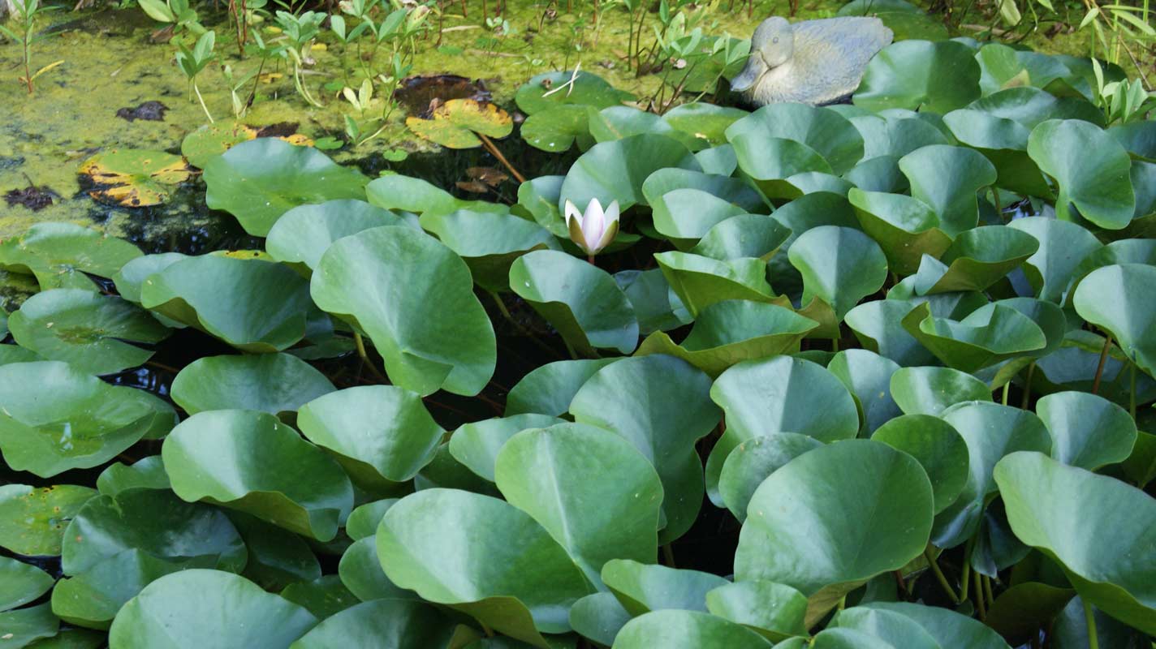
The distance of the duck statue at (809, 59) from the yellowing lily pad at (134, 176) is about 1.33m.
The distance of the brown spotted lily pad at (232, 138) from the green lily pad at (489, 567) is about 1.30m.
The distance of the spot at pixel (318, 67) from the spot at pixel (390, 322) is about 1.10m.
